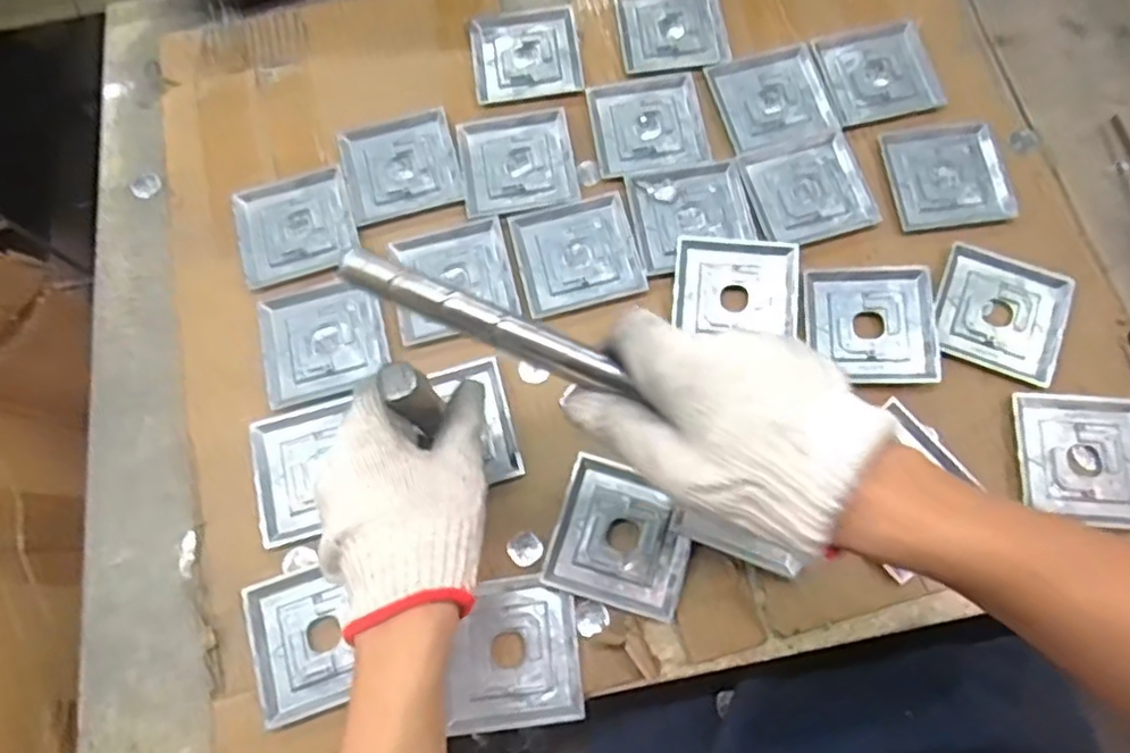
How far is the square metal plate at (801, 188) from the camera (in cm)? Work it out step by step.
Edge pixels: (751, 206), (863, 175)
True size: about 9.2 cm
Size in pixels = sqrt((863 - 751)^2 + (206 - 175)^2) = 116 px
Focal length: about 720 px
Distance from the camera = focal length * true size / size in pixels = 720 * 9.2 / 116 = 57.1 cm
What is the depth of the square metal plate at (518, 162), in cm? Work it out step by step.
Edge pixels: (463, 172), (574, 155)
True size: about 9.2 cm
Size in pixels = sqrt((574 - 463)^2 + (172 - 155)^2) = 112 px
Distance from the camera = focal length * true size / size in pixels = 720 * 9.2 / 112 = 59.1 cm
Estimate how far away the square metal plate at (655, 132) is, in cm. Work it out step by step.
Edge pixels: (592, 134), (701, 115)
True size: about 9.2 cm
Size in pixels = sqrt((701 - 592)^2 + (134 - 115)^2) = 111 px
Distance from the camera = focal length * true size / size in pixels = 720 * 9.2 / 111 = 59.7 cm
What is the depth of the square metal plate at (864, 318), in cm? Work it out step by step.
Edge pixels: (804, 324), (935, 324)
True size: about 9.6 cm
Size in pixels = 935 - 804 = 131 px
Distance from the camera = focal length * true size / size in pixels = 720 * 9.6 / 131 = 52.8 cm
